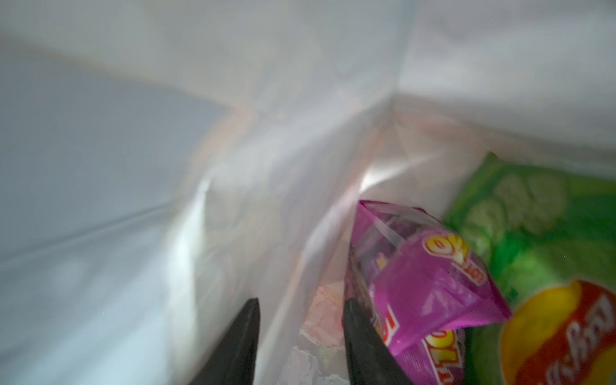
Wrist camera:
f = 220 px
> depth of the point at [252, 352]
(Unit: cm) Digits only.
8.4
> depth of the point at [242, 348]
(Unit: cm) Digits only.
7.0
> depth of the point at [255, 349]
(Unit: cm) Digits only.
8.7
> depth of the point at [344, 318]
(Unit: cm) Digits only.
10.1
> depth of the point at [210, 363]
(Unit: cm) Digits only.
6.2
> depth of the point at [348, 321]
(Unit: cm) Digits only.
8.9
